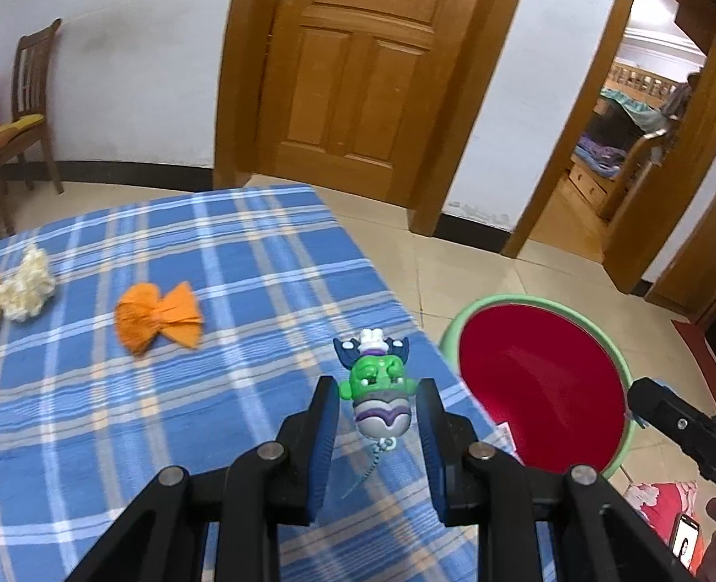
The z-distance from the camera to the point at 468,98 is 102.4 centimetres.
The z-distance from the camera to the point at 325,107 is 131.8 centimetres.
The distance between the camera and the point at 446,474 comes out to 7.0 centimetres.
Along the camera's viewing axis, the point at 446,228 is 140.9 centimetres out.
